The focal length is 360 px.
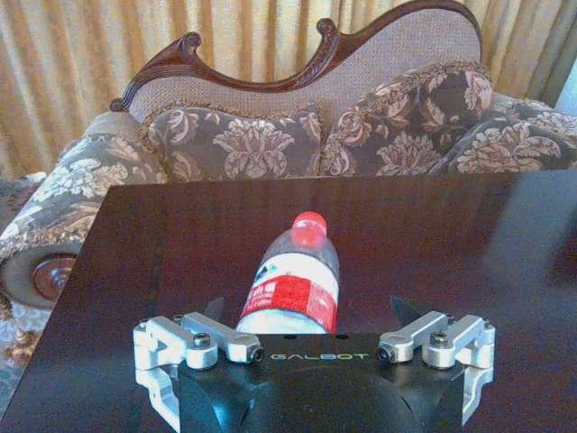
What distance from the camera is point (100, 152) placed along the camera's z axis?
3.549 feet

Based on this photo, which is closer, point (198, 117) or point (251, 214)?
point (251, 214)

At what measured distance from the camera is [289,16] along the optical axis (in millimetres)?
1882

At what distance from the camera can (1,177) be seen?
1.948m

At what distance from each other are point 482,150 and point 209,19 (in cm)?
148.5

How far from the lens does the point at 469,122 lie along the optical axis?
1.491m

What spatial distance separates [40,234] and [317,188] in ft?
1.981

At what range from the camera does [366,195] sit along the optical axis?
47.3 cm

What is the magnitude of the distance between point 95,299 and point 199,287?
84 mm

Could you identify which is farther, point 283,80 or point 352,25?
point 352,25

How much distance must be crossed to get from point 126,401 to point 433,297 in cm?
25.4

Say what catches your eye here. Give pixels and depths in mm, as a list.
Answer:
- bottle [293,284]: 229 mm

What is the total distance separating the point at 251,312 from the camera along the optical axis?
22.1 cm

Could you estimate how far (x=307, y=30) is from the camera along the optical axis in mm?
1933

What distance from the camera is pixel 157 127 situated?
127.8 cm

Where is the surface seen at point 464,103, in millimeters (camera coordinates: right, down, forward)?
(724, -489, 1463)

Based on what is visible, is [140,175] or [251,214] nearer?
[251,214]

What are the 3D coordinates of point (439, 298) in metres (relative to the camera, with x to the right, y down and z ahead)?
(0.134, 0.069, 0.317)
